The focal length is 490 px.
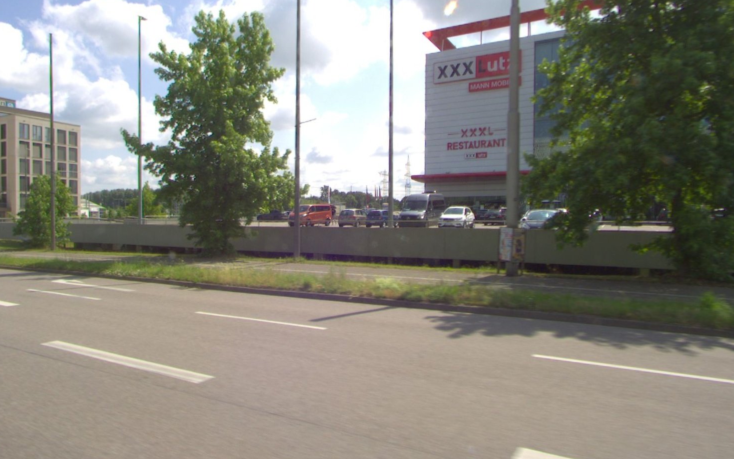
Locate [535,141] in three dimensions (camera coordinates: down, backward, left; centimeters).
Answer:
(-1160, -7004, -2307)

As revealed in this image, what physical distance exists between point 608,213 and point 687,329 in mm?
7809

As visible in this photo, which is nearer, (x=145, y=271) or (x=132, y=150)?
(x=145, y=271)

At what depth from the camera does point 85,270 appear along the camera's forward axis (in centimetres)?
1517

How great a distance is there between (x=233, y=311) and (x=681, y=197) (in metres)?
11.1

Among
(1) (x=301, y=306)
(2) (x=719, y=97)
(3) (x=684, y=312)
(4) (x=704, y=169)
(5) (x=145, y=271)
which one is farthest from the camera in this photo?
(5) (x=145, y=271)

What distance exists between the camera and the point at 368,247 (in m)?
22.9

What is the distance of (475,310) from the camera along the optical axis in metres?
9.30

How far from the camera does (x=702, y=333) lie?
7.78 m

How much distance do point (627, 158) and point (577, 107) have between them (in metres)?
4.90

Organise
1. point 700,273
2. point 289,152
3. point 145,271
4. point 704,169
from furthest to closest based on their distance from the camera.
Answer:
1. point 289,152
2. point 145,271
3. point 700,273
4. point 704,169

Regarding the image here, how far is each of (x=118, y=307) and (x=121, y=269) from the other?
20.1ft

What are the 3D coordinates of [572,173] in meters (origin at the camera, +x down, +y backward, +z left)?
(-1.34, -12.64, -5.04)

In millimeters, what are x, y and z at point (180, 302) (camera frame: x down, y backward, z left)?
(1464, -9945, 3899)

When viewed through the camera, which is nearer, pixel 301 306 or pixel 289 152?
pixel 301 306

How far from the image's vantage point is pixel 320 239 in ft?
78.9

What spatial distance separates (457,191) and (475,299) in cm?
6647

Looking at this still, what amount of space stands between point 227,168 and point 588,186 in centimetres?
1312

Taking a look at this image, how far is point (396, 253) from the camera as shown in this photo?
22.3 m

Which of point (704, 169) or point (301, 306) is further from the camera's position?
point (704, 169)

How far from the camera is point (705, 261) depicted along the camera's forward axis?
40.6ft

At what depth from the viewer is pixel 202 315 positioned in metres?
8.46

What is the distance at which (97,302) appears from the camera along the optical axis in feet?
31.7
